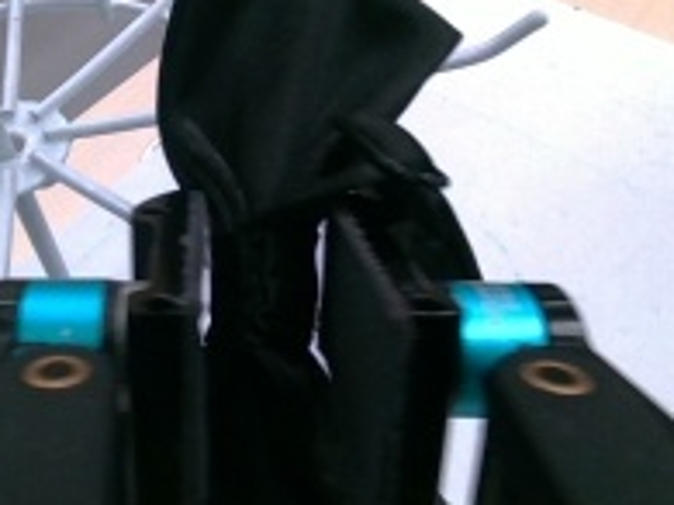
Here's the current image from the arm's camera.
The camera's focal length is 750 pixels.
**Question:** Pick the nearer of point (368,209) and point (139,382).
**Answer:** Point (139,382).

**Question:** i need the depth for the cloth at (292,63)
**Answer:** 9.3 cm.

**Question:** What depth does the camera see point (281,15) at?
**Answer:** 9.3 cm.

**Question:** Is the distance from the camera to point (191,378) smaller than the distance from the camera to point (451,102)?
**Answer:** Yes.

